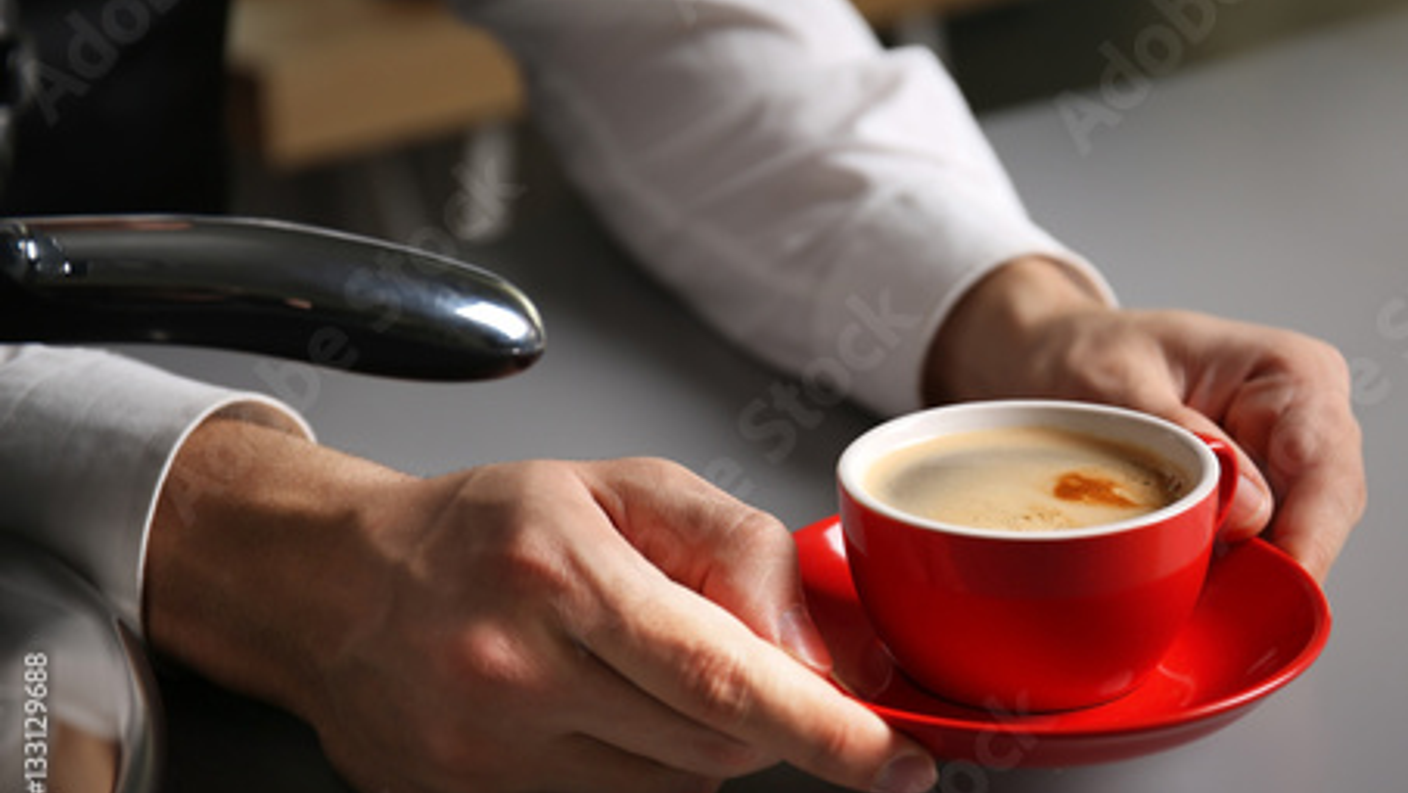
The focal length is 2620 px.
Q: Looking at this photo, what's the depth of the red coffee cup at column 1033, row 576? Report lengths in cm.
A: 67.5 centimeters
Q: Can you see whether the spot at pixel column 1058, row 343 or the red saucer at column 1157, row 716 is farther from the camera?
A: the spot at pixel column 1058, row 343
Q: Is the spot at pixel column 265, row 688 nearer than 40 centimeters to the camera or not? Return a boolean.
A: false
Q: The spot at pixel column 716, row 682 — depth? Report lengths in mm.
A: 662 millimeters
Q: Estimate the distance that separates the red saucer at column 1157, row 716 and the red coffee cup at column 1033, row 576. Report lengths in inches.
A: 2.0 inches
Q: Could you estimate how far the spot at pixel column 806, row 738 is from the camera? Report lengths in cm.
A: 66.1 centimeters
